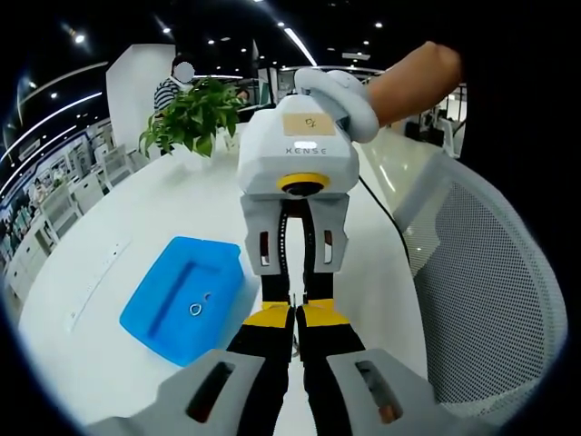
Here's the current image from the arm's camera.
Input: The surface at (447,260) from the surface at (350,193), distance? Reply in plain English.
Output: ~26cm
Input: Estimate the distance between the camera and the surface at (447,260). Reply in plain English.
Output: Estimated at 21cm.
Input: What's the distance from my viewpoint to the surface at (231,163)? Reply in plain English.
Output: Somewhere near 66cm.
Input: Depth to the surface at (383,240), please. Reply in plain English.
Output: Its depth is about 30cm.
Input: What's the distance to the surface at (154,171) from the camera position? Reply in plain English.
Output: Roughly 75cm.
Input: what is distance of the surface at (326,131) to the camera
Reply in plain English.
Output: 8cm or so.
